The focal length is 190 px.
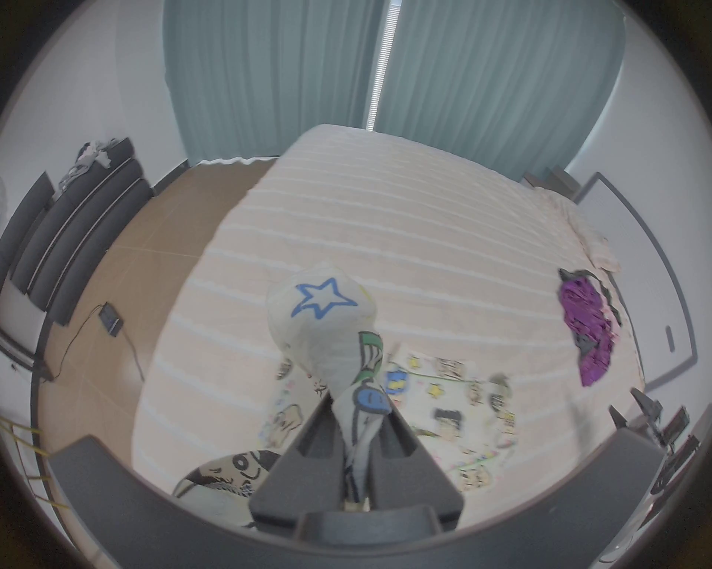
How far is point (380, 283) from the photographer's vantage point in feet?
1.158

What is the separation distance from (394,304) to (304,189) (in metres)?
0.396

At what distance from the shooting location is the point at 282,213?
0.425 meters

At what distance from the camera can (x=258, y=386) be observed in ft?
0.758

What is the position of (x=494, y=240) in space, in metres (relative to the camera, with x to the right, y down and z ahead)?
(0.425, -0.134, 0.498)

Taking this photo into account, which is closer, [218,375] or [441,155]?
[218,375]

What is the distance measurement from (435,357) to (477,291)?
0.636 feet

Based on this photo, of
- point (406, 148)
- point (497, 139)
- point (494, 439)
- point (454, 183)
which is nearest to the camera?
point (494, 439)

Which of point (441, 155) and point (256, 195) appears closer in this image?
point (256, 195)

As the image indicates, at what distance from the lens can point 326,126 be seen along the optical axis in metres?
0.867

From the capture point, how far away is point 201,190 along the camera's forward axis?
111.5 cm

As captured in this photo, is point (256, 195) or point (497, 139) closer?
point (256, 195)

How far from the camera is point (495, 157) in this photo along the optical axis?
115.4 cm

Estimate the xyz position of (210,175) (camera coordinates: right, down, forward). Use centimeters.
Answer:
(-119.8, -90.5, 123.0)

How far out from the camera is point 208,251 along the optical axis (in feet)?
1.114

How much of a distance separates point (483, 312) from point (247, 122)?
1.938 meters

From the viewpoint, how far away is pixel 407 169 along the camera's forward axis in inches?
25.78

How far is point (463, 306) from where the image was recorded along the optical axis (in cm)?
35.2

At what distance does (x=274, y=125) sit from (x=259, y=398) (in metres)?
1.777

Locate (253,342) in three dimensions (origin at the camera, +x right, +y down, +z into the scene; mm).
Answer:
(-151, 87, 263)

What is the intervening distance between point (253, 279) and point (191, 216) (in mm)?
1148

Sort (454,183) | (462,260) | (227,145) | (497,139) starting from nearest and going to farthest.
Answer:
(462,260) < (454,183) < (497,139) < (227,145)

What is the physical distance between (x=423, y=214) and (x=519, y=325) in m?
0.371
